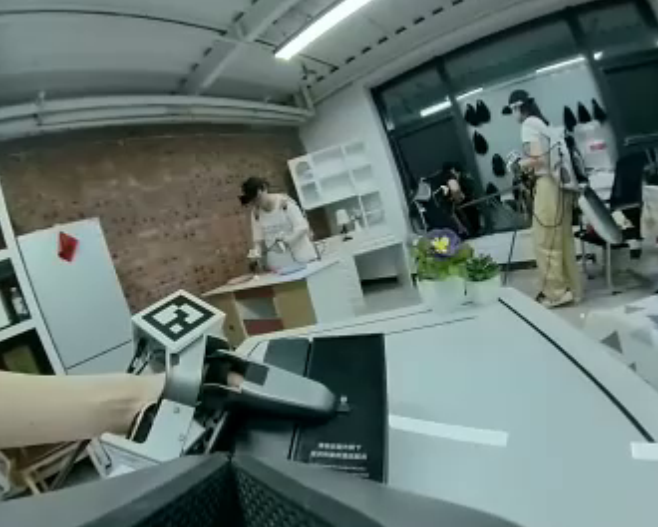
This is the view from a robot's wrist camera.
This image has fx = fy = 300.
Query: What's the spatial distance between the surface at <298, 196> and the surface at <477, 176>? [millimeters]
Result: About 2195 mm.
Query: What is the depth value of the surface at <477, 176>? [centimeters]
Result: About 364.8 cm.
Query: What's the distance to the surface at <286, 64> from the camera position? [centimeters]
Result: About 320.9 cm.
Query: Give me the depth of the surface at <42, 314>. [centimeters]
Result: About 116.5 cm.
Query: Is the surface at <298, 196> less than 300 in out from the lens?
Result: Yes.
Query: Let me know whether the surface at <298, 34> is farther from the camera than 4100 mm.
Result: No.
